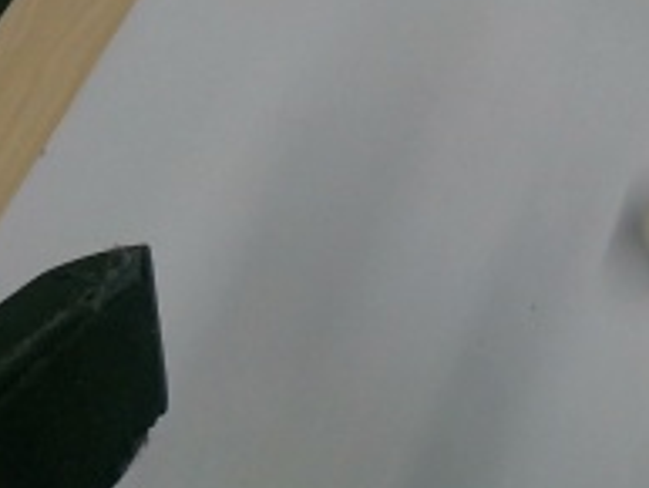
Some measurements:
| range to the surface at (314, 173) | 0.336 metres. |
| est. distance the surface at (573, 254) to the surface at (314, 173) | 0.122 metres. |
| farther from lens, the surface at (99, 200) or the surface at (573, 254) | The surface at (99, 200). |
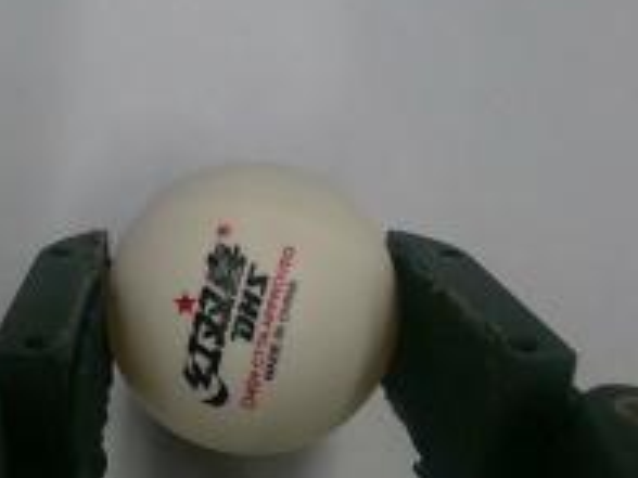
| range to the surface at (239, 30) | 0.140 metres. |
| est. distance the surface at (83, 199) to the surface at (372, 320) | 0.073 metres. |
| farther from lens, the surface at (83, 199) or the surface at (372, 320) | The surface at (83, 199). |
